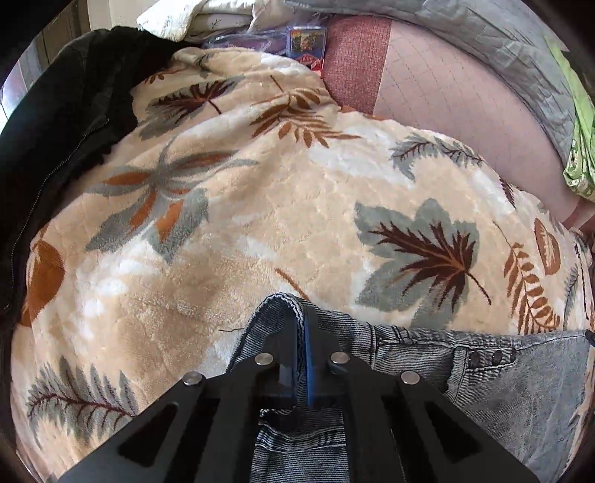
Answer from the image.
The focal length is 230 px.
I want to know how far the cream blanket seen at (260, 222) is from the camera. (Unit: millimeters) about 164 mm
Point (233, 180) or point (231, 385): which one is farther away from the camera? point (233, 180)
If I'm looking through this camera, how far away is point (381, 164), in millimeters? about 218 mm
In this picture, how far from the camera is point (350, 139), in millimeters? about 235 mm
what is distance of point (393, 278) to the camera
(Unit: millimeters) about 158 mm
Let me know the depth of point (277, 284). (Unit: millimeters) about 147 mm
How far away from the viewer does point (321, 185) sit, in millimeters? about 192 mm
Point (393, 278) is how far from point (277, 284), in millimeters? about 85 mm
